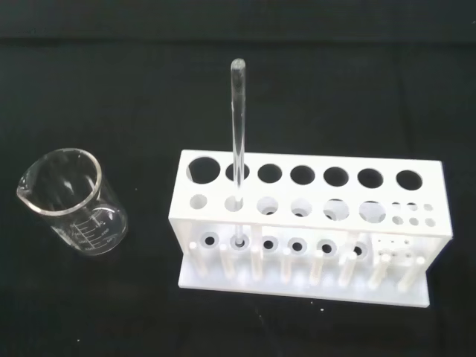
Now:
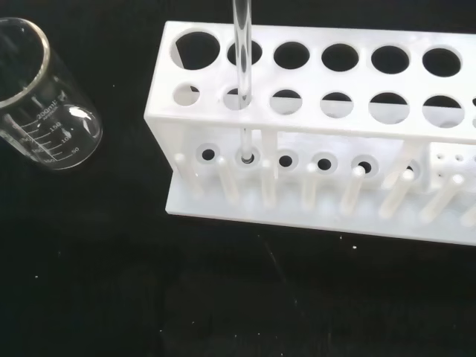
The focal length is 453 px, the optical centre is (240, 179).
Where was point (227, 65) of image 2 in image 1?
[225, 180]
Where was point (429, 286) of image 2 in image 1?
[377, 338]
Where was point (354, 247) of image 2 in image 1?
[322, 309]
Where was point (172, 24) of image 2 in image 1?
[187, 152]
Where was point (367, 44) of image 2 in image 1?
[320, 166]
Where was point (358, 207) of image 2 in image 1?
[323, 278]
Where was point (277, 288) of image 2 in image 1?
[265, 343]
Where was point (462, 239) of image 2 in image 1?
[399, 301]
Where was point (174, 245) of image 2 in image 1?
[185, 312]
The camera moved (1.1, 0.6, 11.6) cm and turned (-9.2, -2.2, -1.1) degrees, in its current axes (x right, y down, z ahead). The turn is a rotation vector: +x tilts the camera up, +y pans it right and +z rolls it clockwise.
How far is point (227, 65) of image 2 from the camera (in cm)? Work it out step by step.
In image 1: (225, 180)
Lens distortion: small
With the camera's turn undone = (225, 180) rotated by (9.2, 2.2, 1.1) degrees = (243, 107)
Disparity in y = 107 - 65 = 42 px
Pixels from centre = 107 - 179 = -72 px
Depth = (focal length * move down - pixels from centre * move ahead) / disparity = (453 * 0.6 - (-72) * 11.6) / 42 = (271.8 - (-835.2)) / 42 = 1107 / 42 = 26.4 cm
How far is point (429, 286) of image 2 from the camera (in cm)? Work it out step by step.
In image 1: (377, 338)
Lens distortion: small
With the camera's turn undone = (377, 338) rotated by (9.2, 2.2, 1.1) degrees = (388, 264)
Disparity in x = 388 - 429 = -41 px
Pixels from centre = 388 - 240 = 148 px
Depth = (focal length * move right - pixels from centre * move ahead) / disparity = (453 * 1.1 - 148 * 11.6) / (-41) = (498.3 - 1716.8) / (-41) = -1218.5 / (-41) = 29.7 cm
